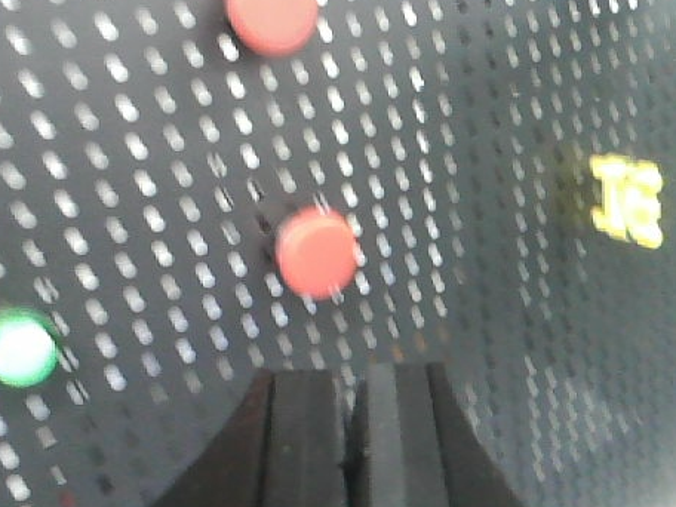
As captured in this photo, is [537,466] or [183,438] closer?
[183,438]

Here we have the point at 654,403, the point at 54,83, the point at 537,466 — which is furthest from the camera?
the point at 654,403

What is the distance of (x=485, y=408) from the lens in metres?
0.438

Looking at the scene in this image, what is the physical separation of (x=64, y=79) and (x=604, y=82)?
0.300 meters

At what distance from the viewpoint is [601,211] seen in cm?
44.2

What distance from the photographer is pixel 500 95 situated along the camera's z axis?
385 mm

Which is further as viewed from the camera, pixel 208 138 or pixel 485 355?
pixel 485 355

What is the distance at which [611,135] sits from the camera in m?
0.437

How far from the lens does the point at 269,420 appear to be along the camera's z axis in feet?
0.319

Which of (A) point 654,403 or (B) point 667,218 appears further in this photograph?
(A) point 654,403

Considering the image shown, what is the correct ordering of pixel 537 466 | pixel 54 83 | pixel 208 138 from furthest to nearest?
1. pixel 537 466
2. pixel 208 138
3. pixel 54 83

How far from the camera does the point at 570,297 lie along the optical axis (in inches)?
17.77

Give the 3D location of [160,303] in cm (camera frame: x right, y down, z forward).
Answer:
(-7.7, 2.2, 31.8)

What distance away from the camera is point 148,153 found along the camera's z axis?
0.983 feet

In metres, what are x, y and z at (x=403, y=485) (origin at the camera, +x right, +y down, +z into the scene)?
(0.007, 0.026, 0.083)

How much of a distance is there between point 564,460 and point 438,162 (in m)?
0.238

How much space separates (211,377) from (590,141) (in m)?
0.258

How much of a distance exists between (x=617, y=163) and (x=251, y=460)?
382 millimetres

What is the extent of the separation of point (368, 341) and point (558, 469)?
0.195 m

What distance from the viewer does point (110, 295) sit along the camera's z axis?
30.6 cm

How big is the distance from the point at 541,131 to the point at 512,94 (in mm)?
32

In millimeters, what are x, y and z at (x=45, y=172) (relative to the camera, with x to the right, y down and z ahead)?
(-112, -31, 282)

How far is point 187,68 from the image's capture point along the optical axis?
0.982ft
